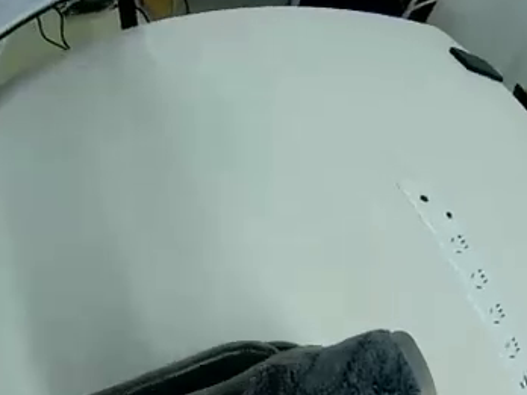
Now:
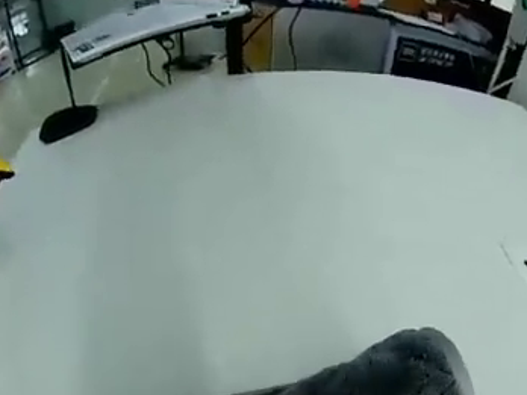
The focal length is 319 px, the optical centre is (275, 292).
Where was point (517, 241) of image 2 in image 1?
[421, 180]
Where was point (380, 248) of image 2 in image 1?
[276, 204]
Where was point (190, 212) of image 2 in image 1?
[93, 196]
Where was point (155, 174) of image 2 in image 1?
[56, 160]
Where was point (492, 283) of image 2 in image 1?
[392, 225]
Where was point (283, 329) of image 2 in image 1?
[192, 298]
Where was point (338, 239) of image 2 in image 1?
[234, 201]
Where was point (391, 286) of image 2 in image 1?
[287, 242]
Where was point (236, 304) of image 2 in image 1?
[148, 282]
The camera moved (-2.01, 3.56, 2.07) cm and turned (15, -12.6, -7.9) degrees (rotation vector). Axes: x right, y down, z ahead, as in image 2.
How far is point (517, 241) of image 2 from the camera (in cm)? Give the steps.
Match in image 1: (421, 180)
Lens distortion: too large to triangulate
Depth by eye ≈ 26.5 cm
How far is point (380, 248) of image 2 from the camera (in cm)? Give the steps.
Match in image 1: (276, 204)
Lens distortion: too large to triangulate
Depth by eye ≈ 24.8 cm
